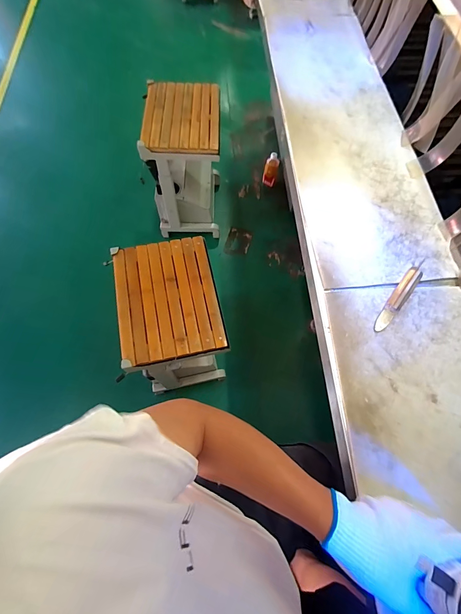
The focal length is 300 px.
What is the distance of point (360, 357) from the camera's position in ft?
1.811

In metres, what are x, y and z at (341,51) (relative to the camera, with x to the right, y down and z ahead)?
(0.341, -0.786, 0.928)

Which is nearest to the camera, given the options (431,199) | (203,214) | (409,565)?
(409,565)

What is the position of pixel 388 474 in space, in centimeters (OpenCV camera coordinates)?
(25.0, 26.5, 47.7)

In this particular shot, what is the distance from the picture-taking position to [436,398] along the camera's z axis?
0.522 meters

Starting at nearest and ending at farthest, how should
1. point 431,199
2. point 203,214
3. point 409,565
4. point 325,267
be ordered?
1. point 409,565
2. point 325,267
3. point 431,199
4. point 203,214

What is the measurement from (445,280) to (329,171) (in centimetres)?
35.7

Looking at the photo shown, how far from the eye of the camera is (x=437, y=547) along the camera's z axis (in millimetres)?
349

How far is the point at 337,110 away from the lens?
0.817 m

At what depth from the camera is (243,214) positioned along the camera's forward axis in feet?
5.365

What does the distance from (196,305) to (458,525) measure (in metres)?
0.688

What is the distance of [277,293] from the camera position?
138.4cm

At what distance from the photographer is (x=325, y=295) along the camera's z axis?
0.598 meters

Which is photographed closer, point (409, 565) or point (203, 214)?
point (409, 565)

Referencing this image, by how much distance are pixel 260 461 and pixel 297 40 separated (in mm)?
1194

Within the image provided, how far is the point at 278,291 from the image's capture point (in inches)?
54.89

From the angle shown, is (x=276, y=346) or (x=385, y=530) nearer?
(x=385, y=530)

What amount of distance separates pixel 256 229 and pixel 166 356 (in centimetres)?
100.6

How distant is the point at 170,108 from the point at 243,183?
2.042 ft

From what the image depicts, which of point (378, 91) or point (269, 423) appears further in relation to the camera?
point (269, 423)

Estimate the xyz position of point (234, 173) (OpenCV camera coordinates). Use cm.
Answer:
(2.2, -77.5, 174.7)

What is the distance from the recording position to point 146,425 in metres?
0.272

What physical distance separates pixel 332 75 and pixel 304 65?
0.091 meters
